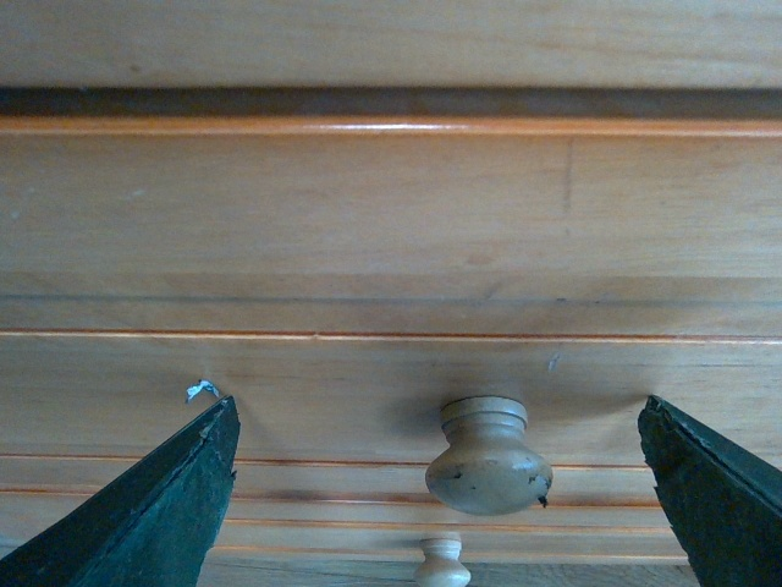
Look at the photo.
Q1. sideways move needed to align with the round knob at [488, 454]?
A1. right 10 mm

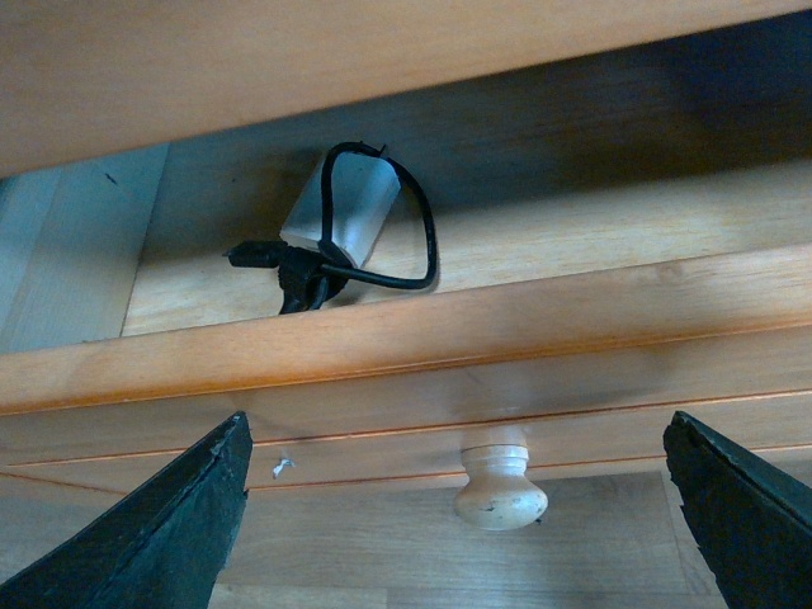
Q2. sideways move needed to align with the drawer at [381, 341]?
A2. left 12 mm

